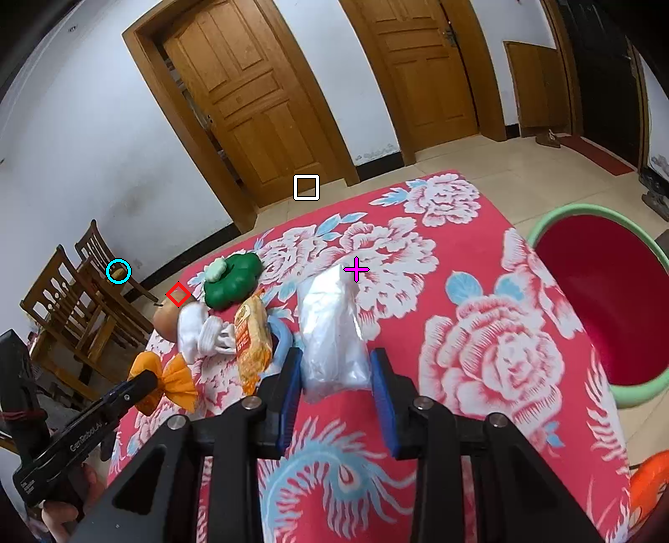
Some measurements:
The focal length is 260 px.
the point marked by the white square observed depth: 197cm.
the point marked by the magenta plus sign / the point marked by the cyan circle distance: 205cm.
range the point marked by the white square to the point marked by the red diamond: 188cm.
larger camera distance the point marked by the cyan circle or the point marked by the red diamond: The point marked by the cyan circle.
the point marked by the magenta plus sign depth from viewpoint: 27cm.
